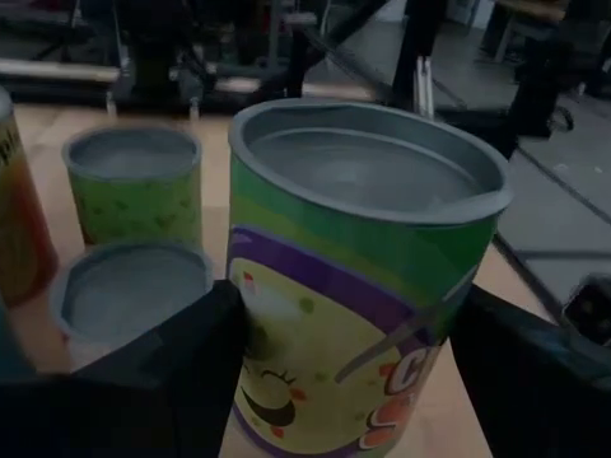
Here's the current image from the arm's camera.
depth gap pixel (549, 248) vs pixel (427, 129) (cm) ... 159.3
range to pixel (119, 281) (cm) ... 18.0
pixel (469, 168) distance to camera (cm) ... 10.5
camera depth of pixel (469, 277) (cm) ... 8.5
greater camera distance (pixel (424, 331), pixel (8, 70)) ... pixel (8, 70)
